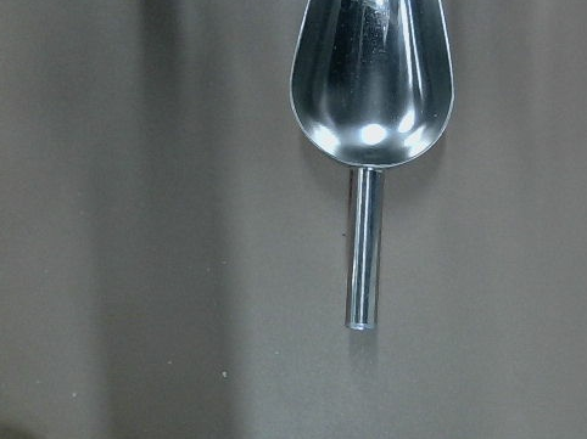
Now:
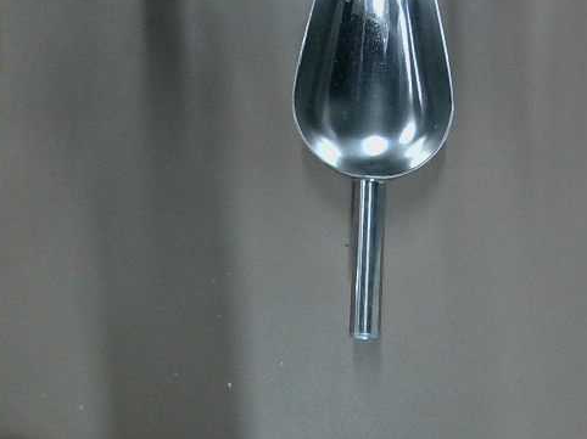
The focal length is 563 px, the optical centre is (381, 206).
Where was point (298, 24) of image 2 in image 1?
[297, 9]
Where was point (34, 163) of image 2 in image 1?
[28, 148]
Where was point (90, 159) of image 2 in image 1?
[85, 145]
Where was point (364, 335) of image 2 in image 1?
[360, 325]
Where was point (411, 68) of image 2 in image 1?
[411, 56]
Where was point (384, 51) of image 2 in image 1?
[383, 38]
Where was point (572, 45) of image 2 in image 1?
[576, 35]
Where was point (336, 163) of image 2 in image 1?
[334, 151]
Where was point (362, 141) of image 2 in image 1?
[360, 130]
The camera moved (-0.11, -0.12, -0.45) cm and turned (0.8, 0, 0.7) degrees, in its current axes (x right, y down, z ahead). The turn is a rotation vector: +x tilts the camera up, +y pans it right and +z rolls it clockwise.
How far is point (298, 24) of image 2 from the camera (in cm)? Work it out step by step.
Match in image 1: (297, 9)
Lens distortion: small
With the camera's turn undone = (297, 9) rotated by (-0.8, 0, -0.7) degrees = (295, 19)
Parallax in y = 19 - 24 = -5 px, too small to triangulate
Depth by eye ≈ 37.0 cm
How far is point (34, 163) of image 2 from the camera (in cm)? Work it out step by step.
Match in image 1: (28, 148)
Lens distortion: small
With the camera's turn undone = (28, 148) rotated by (-0.8, 0, -0.7) degrees = (28, 160)
Parallax in x = 28 - 34 = -6 px, too small to triangulate
Depth by eye ≈ 36.1 cm
